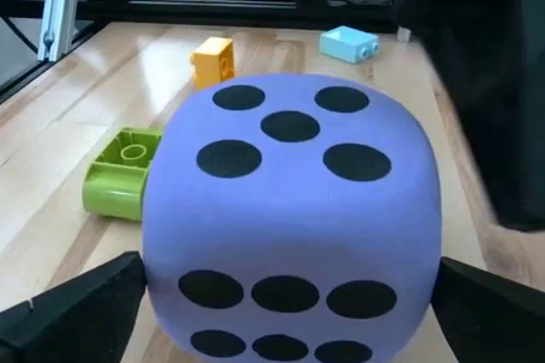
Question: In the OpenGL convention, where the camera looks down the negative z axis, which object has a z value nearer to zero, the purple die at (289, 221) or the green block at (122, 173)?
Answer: The purple die

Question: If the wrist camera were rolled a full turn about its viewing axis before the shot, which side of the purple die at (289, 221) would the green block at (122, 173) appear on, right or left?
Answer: Left

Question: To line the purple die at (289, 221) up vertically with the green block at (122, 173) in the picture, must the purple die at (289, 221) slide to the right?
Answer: No

